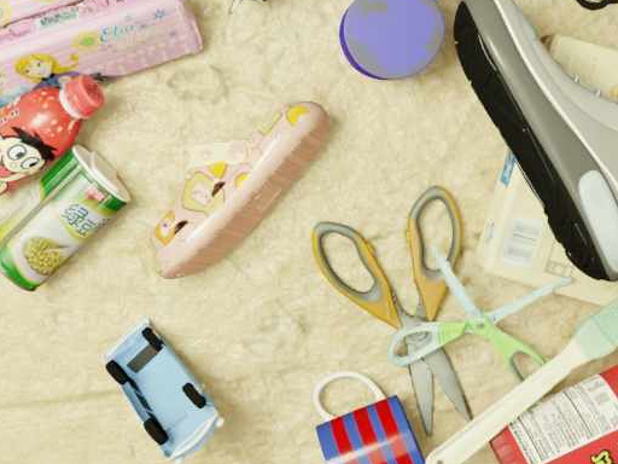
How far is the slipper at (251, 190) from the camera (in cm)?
94.2
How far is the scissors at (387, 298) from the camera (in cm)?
97.2
